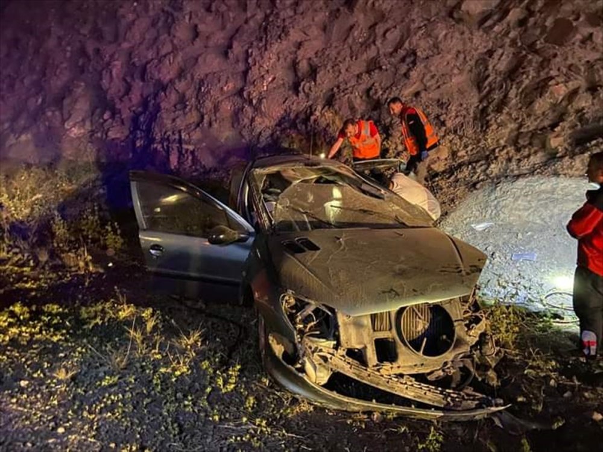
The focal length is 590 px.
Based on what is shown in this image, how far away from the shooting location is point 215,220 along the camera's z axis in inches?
211

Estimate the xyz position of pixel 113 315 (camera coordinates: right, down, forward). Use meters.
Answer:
(-1.76, 0.84, 5.50)

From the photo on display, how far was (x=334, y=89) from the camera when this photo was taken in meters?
10.4

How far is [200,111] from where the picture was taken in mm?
11102

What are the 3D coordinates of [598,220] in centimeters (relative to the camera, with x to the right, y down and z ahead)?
(210, -4, 416)

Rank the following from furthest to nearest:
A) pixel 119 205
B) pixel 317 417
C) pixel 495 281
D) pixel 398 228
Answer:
1. pixel 119 205
2. pixel 495 281
3. pixel 398 228
4. pixel 317 417

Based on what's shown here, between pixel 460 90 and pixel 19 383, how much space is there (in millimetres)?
7905

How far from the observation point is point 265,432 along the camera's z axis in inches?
149

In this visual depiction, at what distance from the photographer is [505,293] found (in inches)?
222

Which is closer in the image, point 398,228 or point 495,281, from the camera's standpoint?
point 398,228

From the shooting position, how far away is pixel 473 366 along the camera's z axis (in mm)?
4082

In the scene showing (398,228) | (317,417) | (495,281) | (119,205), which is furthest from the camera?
(119,205)

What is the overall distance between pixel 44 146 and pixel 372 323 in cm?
1035

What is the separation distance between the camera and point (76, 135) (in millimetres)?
12023

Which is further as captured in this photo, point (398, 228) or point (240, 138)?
point (240, 138)

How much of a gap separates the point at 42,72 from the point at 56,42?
2.53 ft

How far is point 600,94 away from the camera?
8.75 m

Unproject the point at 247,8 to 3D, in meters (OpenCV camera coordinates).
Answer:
(-1.06, -4.27, 11.54)

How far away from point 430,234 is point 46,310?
3.68m

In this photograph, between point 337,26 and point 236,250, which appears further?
point 337,26

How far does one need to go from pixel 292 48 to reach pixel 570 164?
17.8ft

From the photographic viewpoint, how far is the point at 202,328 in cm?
523

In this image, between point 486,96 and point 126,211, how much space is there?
19.9 feet
